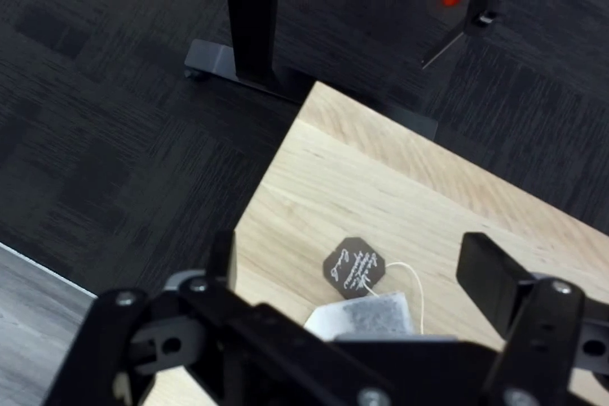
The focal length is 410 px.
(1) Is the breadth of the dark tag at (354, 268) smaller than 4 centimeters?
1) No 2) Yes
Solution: 2)
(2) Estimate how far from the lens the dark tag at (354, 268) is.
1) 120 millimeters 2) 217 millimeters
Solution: 2)
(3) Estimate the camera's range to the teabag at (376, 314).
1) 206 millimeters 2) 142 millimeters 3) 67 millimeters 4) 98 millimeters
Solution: 1)
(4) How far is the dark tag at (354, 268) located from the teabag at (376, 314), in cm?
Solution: 2.5 centimeters
